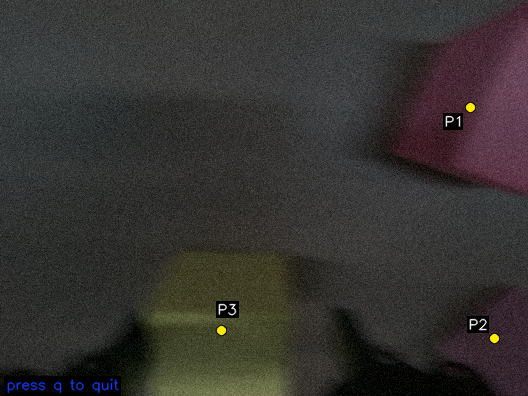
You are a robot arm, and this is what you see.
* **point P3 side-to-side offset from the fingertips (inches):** 0.3 to the left
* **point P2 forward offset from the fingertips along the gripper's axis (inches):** 0.5
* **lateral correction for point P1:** right
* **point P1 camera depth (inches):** 4.7
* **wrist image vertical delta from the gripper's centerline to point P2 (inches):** 0.8 down
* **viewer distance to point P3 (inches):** 4.9
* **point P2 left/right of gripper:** right
